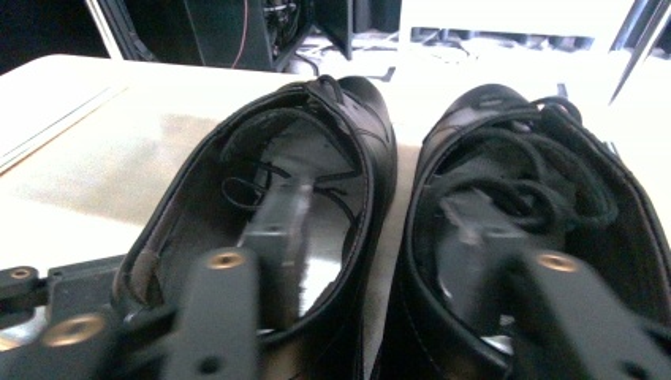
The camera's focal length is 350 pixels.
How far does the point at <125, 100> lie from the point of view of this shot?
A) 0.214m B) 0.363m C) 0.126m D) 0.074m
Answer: B) 0.363m
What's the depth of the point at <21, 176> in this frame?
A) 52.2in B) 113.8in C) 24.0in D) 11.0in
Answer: D) 11.0in
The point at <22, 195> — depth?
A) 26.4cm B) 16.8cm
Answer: A) 26.4cm
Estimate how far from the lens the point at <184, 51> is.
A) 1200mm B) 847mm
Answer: A) 1200mm
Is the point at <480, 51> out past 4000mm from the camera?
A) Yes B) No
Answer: B) No
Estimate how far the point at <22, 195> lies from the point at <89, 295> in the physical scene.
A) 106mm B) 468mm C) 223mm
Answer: C) 223mm
